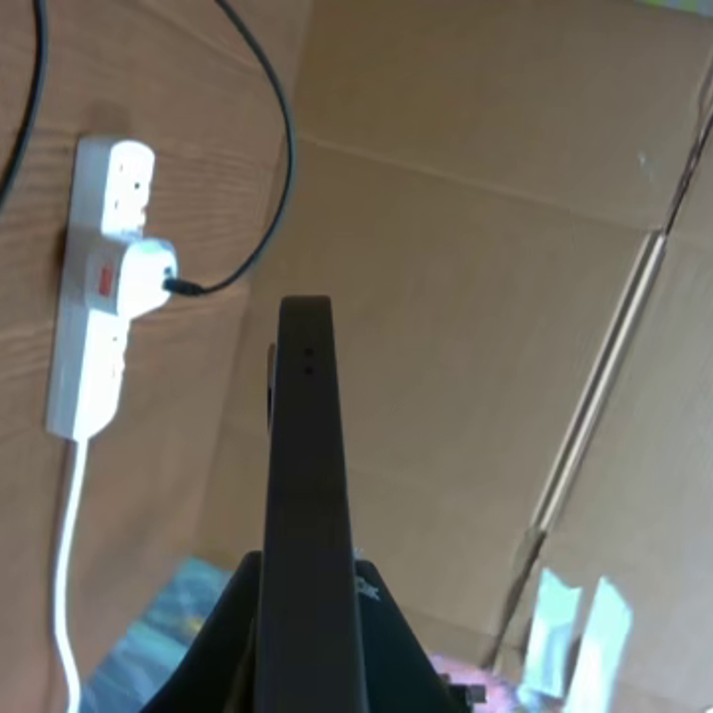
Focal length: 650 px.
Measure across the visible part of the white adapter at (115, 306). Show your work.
Real size ≈ 20.5 cm
Edges: (101, 429), (134, 142)
Size in the image = √((134 − 101)² + (429 − 142)²) = 289 px
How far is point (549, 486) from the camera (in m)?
0.774
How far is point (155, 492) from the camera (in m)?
0.695
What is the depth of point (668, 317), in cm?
70.7
